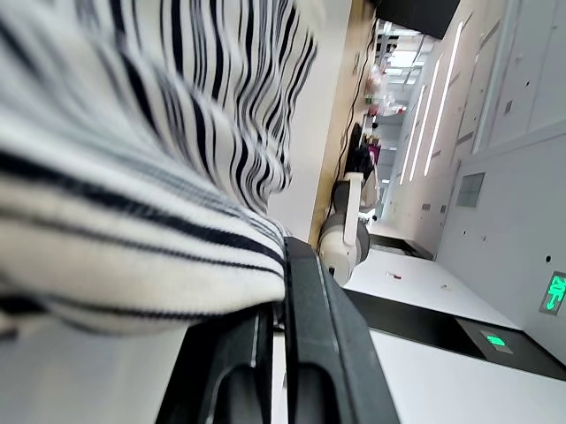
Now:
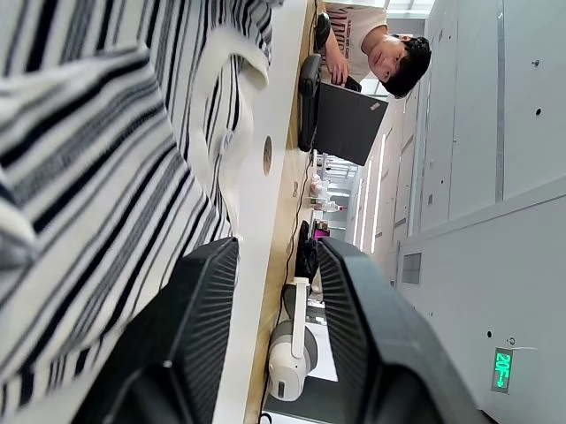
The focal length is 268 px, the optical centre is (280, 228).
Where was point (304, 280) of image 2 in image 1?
[359, 175]
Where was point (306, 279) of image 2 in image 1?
[361, 175]
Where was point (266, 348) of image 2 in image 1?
[318, 235]
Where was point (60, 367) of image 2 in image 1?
moved
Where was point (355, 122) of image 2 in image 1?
out of view
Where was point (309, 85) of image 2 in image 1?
out of view
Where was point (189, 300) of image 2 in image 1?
on the gripper
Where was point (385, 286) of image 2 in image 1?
on the gripper
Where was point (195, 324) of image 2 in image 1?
on the gripper
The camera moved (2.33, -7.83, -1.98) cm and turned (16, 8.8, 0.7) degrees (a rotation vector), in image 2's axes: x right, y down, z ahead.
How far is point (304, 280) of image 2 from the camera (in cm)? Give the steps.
Same point in image 1: (359, 175)
Lens distortion: small
With the camera's turn undone = (359, 175) rotated by (-16, -8.8, -0.7) degrees = (315, 251)
Disparity in y = 251 - 280 = -29 px
Pixels from centre = 251 - 228 = 23 px
Depth = (focal length * move down - pixels from centre * move ahead) / disparity = (268 * (-7.83) - 23 * (-1.98)) / (-29) = (-2098.44 - (-45.54)) / (-29) = -2052.9 / (-29) = 70.8 cm
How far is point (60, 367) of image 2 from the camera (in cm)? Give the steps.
Same point in image 1: it moved, so can't triangulate
Depth by eye ≈ 9.1 cm
